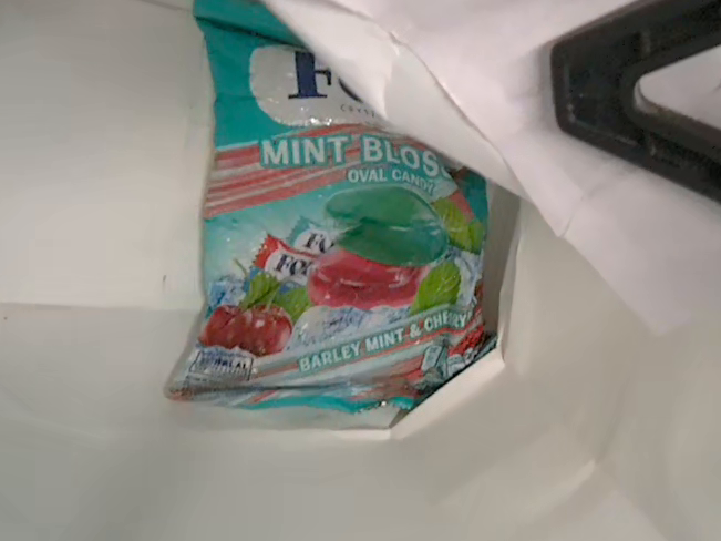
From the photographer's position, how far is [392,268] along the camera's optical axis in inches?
12.22

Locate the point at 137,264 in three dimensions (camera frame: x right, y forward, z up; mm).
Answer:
(-77, 329, 5)

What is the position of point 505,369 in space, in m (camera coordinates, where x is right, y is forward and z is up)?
(0.066, 0.340, -0.042)

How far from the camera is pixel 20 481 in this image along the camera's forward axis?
0.292 metres

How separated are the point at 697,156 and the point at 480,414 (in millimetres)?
227

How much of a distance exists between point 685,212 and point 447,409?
210 millimetres

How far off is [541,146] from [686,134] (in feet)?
0.097

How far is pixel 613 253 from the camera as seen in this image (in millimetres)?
140

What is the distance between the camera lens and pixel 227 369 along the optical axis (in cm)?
31.7

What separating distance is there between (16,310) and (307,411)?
10.3 cm

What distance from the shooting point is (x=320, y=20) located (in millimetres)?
123

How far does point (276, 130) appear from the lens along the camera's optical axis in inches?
11.75

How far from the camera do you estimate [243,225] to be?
1.015 ft

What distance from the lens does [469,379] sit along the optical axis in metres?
0.333

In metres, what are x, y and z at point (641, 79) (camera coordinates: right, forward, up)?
(0.045, 0.112, 0.028)

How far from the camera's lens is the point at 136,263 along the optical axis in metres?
0.329
